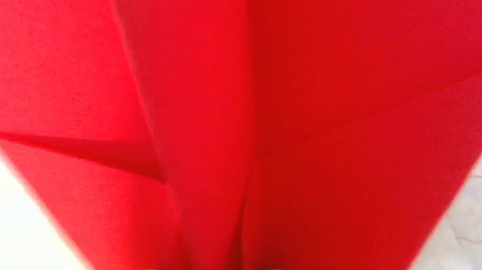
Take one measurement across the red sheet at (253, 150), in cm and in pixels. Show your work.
Physical size: about 12.2 cm
Edge pixels: (2, 150), (481, 150)
Apparent size = 481 - 2 = 479 px
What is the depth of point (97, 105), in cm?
9.1
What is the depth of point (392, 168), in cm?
8.3
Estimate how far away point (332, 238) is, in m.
0.088
